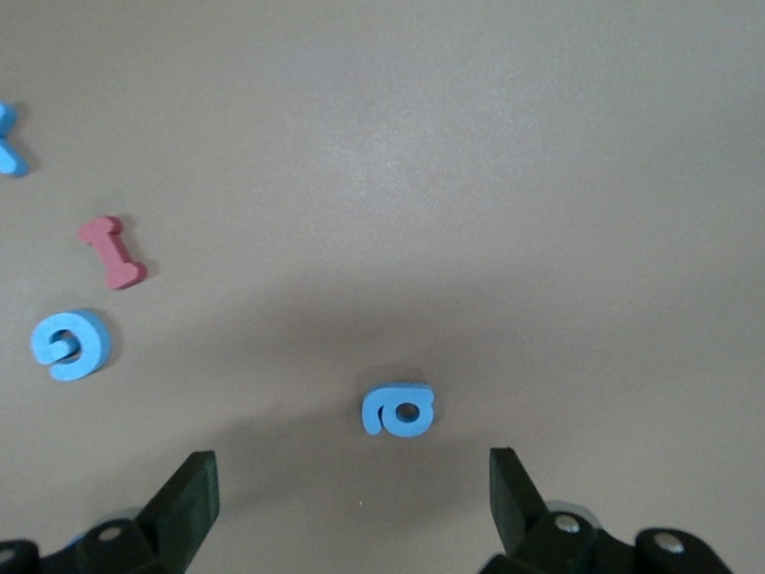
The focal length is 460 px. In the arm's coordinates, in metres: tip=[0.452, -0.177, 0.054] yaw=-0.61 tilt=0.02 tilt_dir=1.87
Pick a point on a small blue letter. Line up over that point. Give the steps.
Small blue letter: pixel (380, 405)
Spot straight below the gripper: (364, 399)
Gap right in the picture ~ 0.008 m
Gap up in the picture ~ -0.003 m
Picture right, in the arm's axes = (cos(yaw), sin(yaw)) = (cos(-0.61), sin(-0.61)) = (0.820, -0.573)
Picture up, in the arm's axes = (-sin(yaw), cos(yaw)) = (0.573, 0.820)
Move = gap right * picture right + gap up * picture up = 0.008 * (0.820, -0.573) + (-0.003) * (0.573, 0.820) = (0.005, -0.007) m
Goal = tip + move = (0.452, -0.177) + (0.005, -0.007) = (0.457, -0.184) m
Distance to move = sqrt(0.005**2 + (-0.007)**2) = 0.009 m
Lined up to begin with (within 0.02 m)? 0.009 < 0.02, so yes
